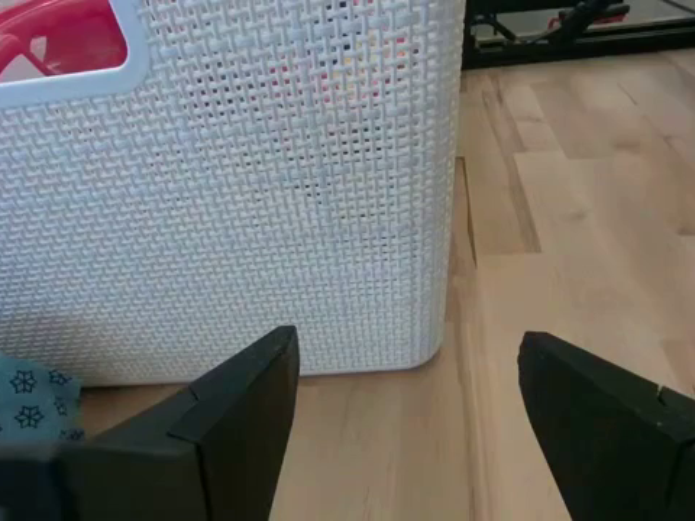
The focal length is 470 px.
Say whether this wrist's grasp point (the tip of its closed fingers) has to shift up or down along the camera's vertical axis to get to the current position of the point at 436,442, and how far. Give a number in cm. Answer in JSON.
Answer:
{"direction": "down", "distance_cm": 6.0}

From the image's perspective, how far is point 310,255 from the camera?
18.1 cm

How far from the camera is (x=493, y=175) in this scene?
1.142ft

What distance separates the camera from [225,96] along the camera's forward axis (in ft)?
0.484

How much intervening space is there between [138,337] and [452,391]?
0.483ft

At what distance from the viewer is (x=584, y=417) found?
3.03 inches

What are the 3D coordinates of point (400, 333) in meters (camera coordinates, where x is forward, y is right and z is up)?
(0.208, 0.024, -0.033)

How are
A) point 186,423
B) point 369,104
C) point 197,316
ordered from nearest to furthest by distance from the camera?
point 186,423 < point 369,104 < point 197,316

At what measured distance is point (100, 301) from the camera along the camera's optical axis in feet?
0.672

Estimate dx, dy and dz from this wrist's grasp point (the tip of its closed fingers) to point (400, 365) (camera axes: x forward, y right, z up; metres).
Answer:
(0.119, 0.011, -0.031)

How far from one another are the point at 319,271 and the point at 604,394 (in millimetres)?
127

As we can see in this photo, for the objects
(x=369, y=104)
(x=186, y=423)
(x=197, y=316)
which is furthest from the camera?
(x=197, y=316)

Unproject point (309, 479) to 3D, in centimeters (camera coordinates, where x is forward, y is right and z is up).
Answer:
(20.1, -1.6, -9.4)

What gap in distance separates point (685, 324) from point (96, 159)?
0.270m

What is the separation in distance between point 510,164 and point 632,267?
13.0 cm

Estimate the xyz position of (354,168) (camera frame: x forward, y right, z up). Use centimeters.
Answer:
(15.8, 0.2, 3.1)

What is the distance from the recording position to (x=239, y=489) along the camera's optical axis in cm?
7.2

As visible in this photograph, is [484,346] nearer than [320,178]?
No

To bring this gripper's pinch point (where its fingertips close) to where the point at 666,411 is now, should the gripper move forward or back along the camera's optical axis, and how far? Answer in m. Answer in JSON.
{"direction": "back", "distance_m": 0.045}

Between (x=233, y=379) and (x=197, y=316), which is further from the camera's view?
(x=197, y=316)

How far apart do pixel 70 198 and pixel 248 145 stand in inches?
2.80

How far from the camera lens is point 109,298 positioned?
203 millimetres

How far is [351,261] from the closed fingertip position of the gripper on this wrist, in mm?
77

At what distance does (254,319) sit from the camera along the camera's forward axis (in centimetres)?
20.4

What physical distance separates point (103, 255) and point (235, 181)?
67mm

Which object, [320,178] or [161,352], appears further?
[161,352]

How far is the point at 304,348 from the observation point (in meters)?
0.218
